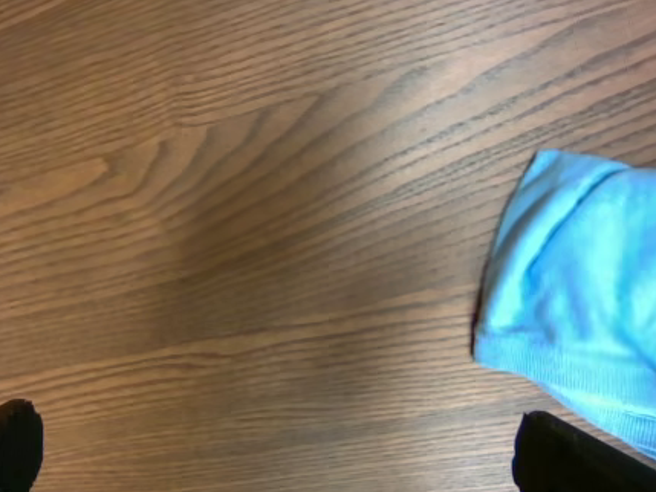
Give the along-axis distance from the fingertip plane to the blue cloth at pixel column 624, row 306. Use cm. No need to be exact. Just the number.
15
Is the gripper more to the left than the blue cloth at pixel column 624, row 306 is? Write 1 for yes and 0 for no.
1
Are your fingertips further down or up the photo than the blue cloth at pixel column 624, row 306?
down
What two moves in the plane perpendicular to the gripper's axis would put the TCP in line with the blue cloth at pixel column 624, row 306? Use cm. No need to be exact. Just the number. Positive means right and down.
(18, 7)
